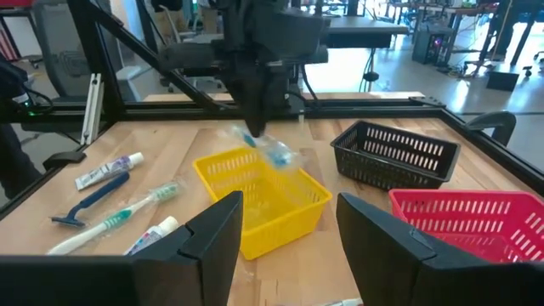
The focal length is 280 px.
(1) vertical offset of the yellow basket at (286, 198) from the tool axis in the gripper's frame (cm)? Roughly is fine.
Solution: It's 13 centimeters down in the gripper's frame.
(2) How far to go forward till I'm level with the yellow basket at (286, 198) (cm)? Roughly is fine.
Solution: 23 centimeters along the approach axis.
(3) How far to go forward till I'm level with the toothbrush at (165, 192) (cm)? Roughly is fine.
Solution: 24 centimeters along the approach axis.
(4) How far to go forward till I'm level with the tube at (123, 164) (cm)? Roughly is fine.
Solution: 31 centimeters along the approach axis.
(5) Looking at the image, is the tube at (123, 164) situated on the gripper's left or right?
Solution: That's left.
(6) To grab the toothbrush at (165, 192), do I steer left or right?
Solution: Left, judging by the image.
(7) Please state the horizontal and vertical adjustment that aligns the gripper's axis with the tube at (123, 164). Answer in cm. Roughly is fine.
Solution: The in-plane displacement from the gripper axis to the tube at (123, 164) amounts to 24 centimeters left and 11 centimeters down.
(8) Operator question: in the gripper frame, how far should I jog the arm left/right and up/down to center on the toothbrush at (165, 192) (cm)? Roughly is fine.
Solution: The gripper should go 16 centimeters left and 13 centimeters down.
